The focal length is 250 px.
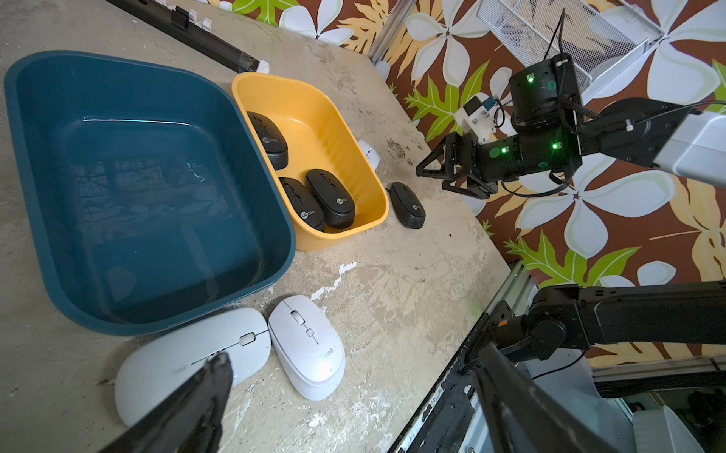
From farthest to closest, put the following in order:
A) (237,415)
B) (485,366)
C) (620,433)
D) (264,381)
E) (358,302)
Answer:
(620,433) → (358,302) → (264,381) → (237,415) → (485,366)

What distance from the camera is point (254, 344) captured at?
9.07 inches

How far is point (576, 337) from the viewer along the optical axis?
1.107 feet

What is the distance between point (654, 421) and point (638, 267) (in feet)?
1.093

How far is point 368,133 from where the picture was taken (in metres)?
0.565

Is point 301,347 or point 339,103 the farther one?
point 339,103

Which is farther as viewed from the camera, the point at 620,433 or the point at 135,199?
the point at 620,433

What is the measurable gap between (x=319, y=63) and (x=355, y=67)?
0.138 m

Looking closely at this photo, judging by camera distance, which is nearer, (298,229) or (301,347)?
(301,347)

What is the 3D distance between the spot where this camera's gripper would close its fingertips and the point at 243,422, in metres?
0.193

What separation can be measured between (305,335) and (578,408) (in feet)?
1.939

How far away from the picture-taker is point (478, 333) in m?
0.445

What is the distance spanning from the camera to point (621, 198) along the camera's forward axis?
1.723 feet

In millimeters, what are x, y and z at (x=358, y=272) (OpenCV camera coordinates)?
(-3, 68, 363)

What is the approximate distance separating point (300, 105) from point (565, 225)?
2.103 ft

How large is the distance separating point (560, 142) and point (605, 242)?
1.310ft

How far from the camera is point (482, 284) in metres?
0.533

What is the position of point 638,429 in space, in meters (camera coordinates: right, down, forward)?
(0.623, 0.436, 0.569)

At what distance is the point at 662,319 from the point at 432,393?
27.4cm

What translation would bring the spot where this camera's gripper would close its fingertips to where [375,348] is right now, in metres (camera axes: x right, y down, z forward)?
(0.018, 0.099, 0.226)

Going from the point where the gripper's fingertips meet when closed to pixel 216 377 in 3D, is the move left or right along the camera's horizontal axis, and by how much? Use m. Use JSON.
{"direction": "left", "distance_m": 0.048}

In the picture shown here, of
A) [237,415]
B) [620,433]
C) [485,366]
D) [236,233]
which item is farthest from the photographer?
[620,433]

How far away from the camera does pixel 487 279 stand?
0.553 meters

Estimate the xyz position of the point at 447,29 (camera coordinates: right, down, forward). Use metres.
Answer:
(0.237, -0.492, 0.690)

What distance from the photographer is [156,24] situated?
0.368m

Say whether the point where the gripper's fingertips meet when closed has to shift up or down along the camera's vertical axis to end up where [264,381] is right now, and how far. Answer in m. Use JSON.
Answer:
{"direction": "down", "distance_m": 0.090}

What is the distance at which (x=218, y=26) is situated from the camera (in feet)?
1.498
